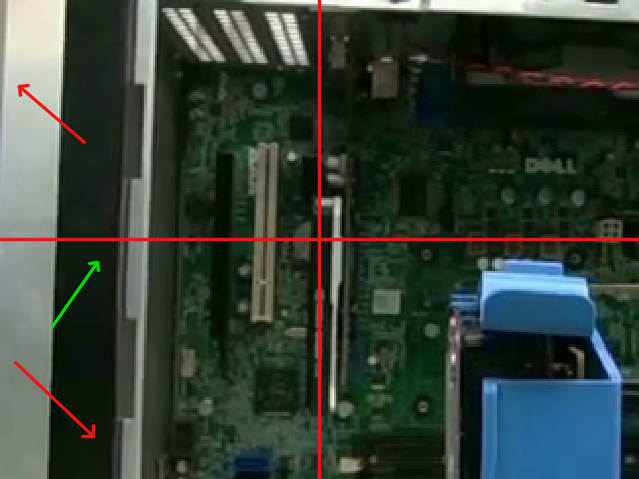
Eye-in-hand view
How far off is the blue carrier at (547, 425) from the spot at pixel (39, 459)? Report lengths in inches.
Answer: 15.4 inches
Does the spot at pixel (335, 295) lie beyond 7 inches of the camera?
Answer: Yes
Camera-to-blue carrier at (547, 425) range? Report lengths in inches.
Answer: 4.7 inches
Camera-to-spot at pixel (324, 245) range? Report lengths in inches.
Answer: 14.8 inches
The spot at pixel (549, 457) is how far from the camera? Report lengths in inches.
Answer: 4.7 inches
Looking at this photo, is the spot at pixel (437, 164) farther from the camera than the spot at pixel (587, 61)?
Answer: Yes
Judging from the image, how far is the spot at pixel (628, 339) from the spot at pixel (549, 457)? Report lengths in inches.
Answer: 13.2 inches
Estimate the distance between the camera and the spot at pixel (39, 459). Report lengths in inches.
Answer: 18.3 inches
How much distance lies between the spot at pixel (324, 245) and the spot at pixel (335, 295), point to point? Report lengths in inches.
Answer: 0.8 inches
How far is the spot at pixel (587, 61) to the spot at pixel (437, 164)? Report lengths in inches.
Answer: 5.9 inches
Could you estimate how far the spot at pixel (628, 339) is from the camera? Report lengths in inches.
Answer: 16.9 inches
